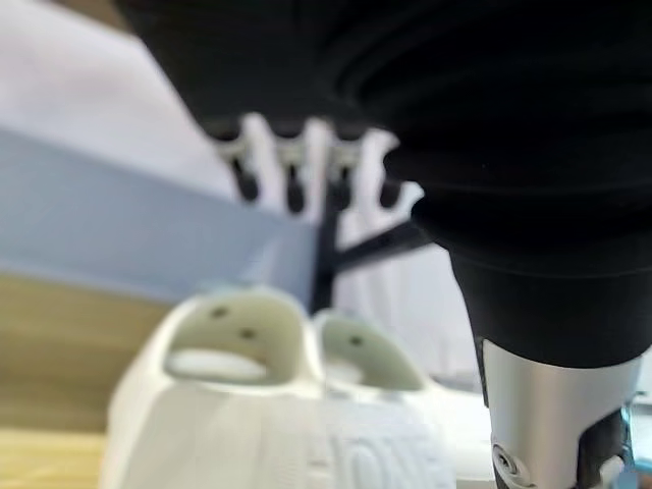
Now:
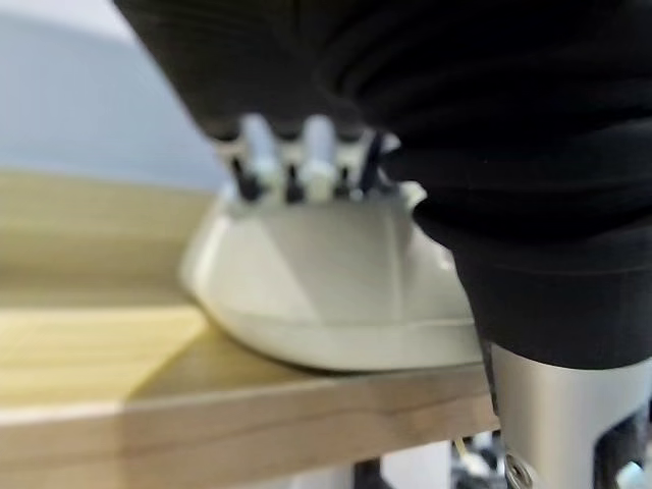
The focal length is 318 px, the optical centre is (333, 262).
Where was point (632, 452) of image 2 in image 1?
on the gripper
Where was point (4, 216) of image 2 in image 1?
out of view
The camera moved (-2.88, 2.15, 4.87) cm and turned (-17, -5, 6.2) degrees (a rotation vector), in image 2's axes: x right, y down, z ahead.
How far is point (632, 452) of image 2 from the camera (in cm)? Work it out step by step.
In image 1: it moves with the camera, so can't triangulate
Depth by eye ≈ 8.0 cm
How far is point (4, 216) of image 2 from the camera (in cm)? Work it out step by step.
In image 1: out of view, so can't triangulate
Depth by eye ≈ 21.6 cm
